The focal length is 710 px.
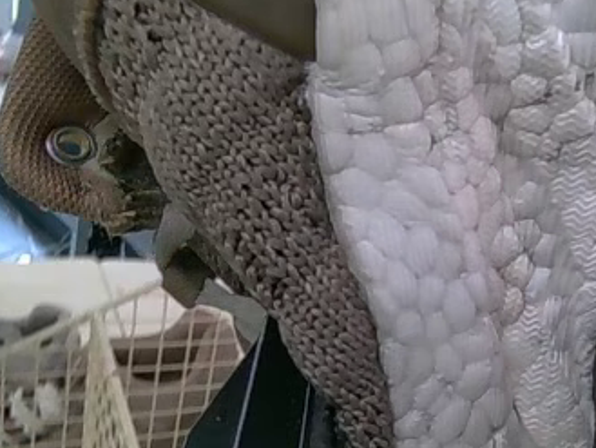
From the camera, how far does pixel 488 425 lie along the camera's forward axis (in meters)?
0.07

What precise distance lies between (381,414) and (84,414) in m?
0.39

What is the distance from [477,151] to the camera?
0.219 ft

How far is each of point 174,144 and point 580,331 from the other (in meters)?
0.05

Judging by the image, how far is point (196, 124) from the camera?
2.65 inches

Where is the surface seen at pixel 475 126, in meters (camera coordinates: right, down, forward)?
(0.017, -0.009, 0.066)

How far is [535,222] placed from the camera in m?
0.07

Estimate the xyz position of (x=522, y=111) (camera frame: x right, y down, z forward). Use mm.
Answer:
(22, -11, 66)

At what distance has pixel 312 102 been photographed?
6.2cm

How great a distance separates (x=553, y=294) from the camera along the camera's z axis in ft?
0.23

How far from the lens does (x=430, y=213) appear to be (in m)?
0.07

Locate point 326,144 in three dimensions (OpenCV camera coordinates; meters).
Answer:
(0.003, -0.007, 0.062)

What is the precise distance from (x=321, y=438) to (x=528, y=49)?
42mm

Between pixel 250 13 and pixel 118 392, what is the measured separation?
0.949 feet

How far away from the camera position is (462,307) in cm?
6.9

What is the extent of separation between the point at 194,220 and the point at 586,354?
0.04 meters

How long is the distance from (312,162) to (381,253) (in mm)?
10

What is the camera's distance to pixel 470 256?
0.225 ft
